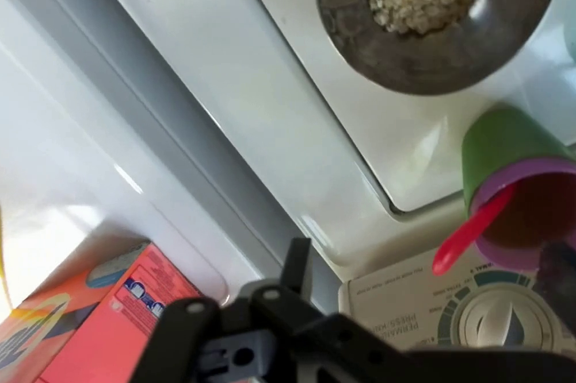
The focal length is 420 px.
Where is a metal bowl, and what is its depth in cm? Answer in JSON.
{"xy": [434, 64], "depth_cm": 25.4}
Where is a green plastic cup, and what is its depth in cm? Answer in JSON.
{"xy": [559, 207], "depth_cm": 27.9}
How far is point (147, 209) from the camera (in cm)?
39.6
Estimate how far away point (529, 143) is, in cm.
24.9
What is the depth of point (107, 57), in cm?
35.1
